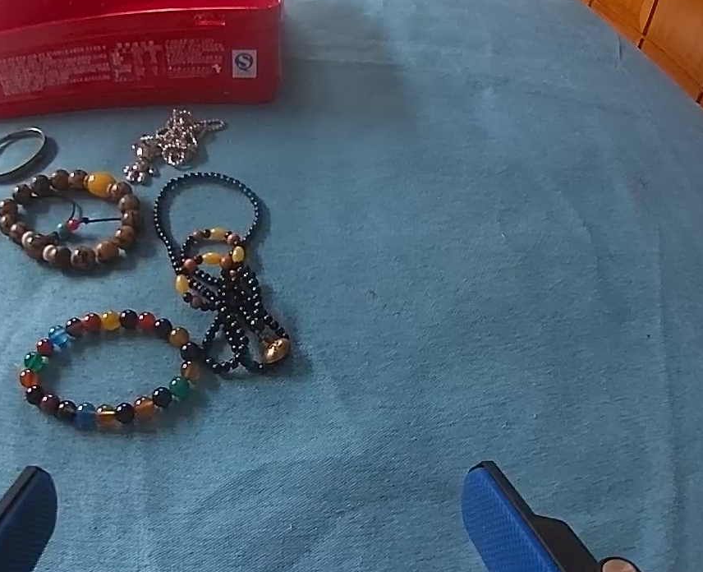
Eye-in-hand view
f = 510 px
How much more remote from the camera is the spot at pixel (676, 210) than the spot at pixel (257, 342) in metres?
Approx. 0.131 metres
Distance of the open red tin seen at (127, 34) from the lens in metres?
Approx. 0.256 metres
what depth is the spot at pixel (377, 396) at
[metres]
Approx. 0.198 metres
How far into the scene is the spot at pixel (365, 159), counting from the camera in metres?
Approx. 0.289 metres
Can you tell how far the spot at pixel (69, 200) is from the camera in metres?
Approx. 0.236 metres
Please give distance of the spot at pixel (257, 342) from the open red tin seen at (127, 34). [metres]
Approx. 0.207 metres
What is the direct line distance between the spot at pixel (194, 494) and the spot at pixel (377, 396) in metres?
Approx. 0.081 metres
